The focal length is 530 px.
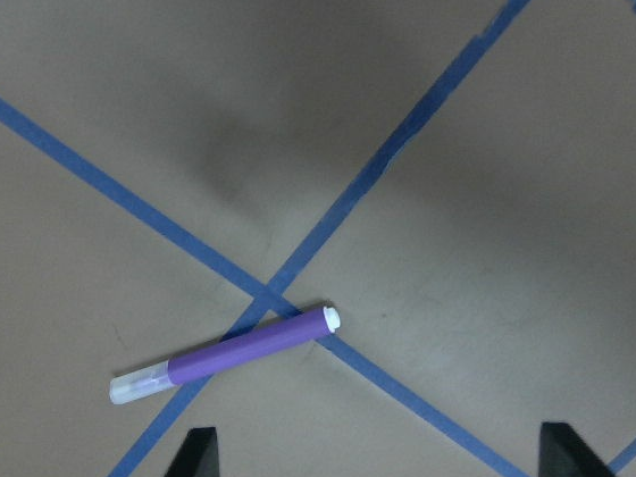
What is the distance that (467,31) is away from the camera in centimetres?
25.4

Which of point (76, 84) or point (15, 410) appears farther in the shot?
point (15, 410)

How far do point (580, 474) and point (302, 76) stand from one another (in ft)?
0.674

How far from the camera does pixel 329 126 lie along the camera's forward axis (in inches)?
10.40

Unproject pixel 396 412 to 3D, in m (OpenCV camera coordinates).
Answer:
(0.046, 0.102, 0.306)

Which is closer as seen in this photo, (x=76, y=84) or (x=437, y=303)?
(x=76, y=84)

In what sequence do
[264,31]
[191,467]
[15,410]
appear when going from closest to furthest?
[191,467], [264,31], [15,410]

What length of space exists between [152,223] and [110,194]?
2.5 cm

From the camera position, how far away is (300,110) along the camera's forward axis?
26.2 cm

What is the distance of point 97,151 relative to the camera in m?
0.267

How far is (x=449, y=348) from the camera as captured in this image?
0.296 metres

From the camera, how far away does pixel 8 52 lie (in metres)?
0.256

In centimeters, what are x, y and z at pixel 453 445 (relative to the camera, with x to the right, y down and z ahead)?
(8.2, 12.5, 31.2)

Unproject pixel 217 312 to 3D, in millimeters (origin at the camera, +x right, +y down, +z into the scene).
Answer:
(-55, 41, 289)

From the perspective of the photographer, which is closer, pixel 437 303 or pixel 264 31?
pixel 264 31

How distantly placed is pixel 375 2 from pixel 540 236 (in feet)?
0.483

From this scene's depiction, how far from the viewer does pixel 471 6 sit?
25.1cm

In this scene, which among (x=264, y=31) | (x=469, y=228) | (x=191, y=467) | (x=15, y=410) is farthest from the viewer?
(x=15, y=410)

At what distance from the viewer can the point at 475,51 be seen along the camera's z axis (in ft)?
0.834

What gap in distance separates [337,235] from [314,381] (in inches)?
3.42

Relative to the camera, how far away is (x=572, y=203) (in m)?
0.274

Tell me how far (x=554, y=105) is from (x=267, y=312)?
18.5 cm

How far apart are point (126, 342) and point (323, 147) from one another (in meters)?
0.152
